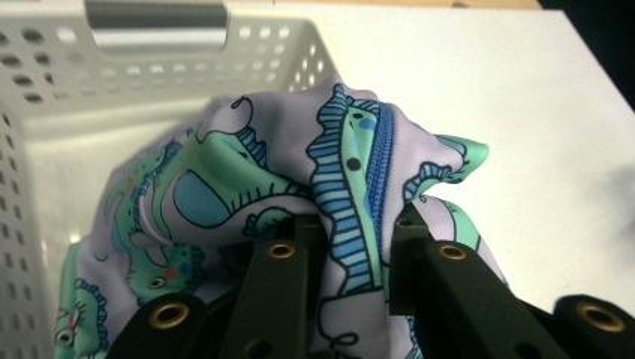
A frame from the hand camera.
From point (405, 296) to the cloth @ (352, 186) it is 3.0 centimetres.
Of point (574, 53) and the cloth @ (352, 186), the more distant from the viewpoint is point (574, 53).
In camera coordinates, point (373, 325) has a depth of 7.5 centimetres.
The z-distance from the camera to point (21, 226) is 17.9 centimetres.
